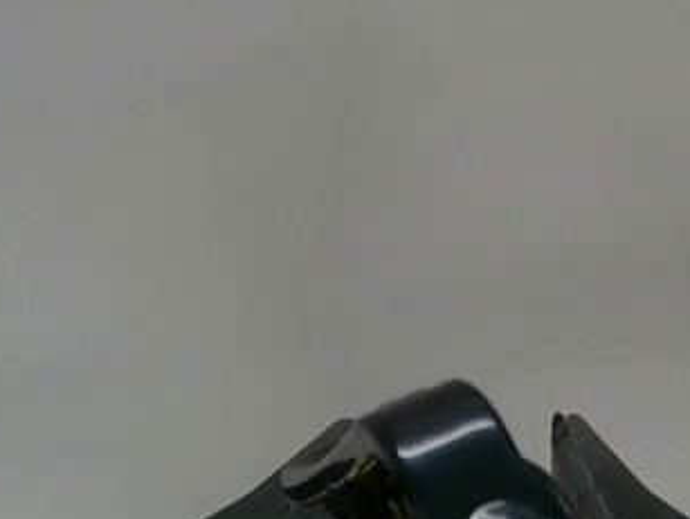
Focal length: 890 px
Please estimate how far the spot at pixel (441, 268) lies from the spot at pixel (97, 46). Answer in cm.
Approx. 15.1 cm.

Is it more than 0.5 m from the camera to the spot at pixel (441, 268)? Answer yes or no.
No.

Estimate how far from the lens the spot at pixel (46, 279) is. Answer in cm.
Approx. 35.3 cm.

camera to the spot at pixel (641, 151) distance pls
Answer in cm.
Approx. 33.4 cm.

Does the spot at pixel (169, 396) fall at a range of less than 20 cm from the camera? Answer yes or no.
No.

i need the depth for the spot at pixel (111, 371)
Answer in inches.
Approx. 15.2 in.

